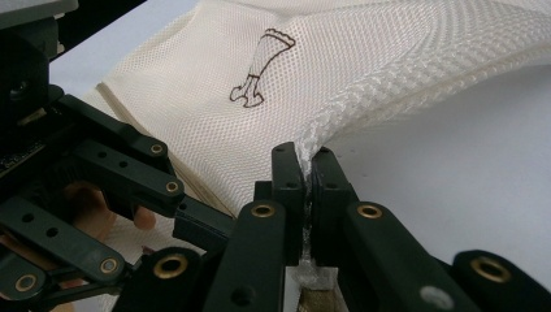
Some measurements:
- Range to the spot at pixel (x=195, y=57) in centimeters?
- About 31.0 cm.
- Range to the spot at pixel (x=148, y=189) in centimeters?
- About 10.6 cm.
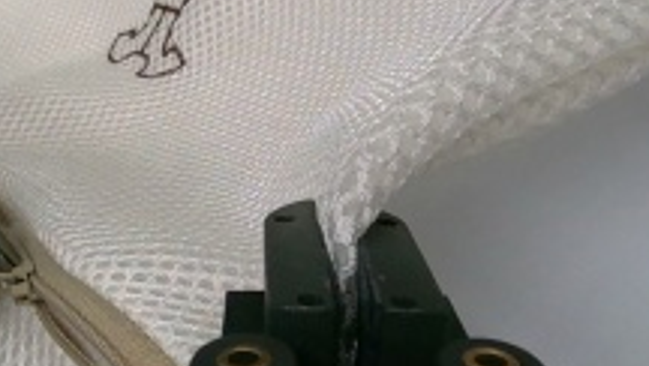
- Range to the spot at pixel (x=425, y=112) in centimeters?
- About 11.8 cm.
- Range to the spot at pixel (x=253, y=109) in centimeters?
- About 21.9 cm.
